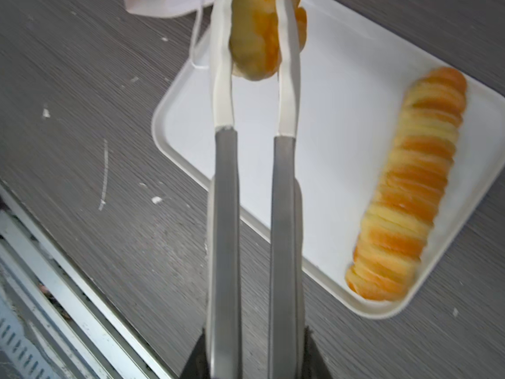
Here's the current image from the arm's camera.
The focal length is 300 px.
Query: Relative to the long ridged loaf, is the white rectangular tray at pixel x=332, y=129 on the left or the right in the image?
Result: Left
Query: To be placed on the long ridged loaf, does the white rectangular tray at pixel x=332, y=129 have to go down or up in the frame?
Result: Down
